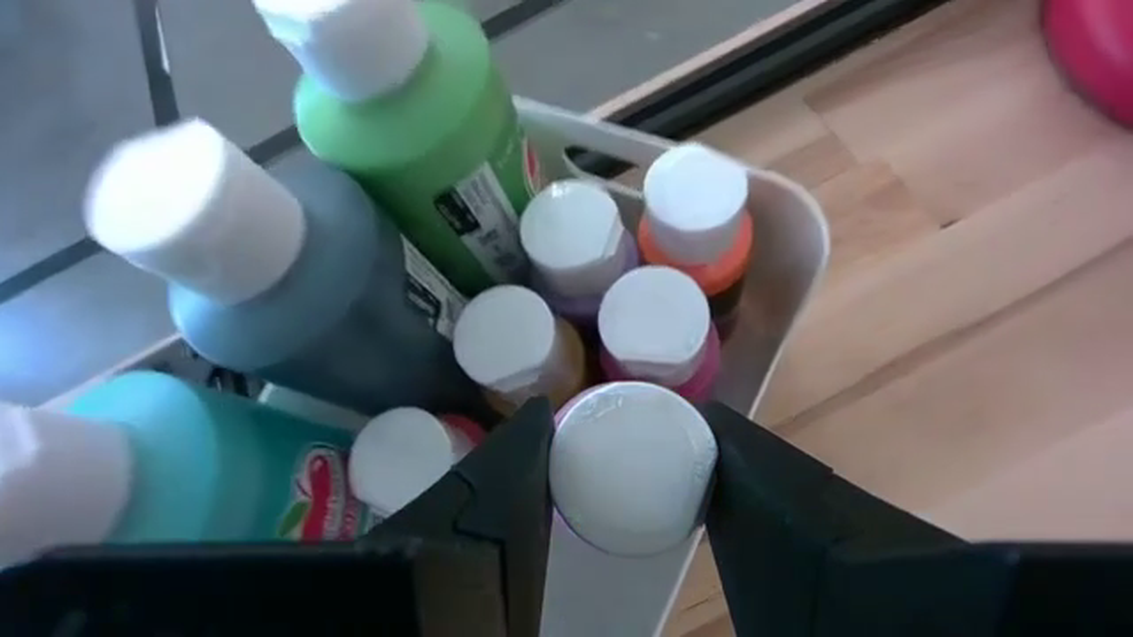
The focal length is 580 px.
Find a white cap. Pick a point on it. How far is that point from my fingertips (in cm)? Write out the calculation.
Where the fingertips would meet: at (624, 424), depth ≈ 11.0 cm
White cap: at (190, 211), depth ≈ 9.4 cm
Forward = object depth − fingertip depth = 9.4 − 11.0 = -1.6 cm
Right of the fingertips ≈ -7.3 cm
Down from the fingertips ≈ -3.8 cm
Straight-line distance = √(forward² + right² + down²) = √((-1.6)² + (-7.3)² + (-3.8)²) = 8.4 cm
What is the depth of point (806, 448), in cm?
21.7
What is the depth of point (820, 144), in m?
0.257
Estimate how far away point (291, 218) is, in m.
0.112
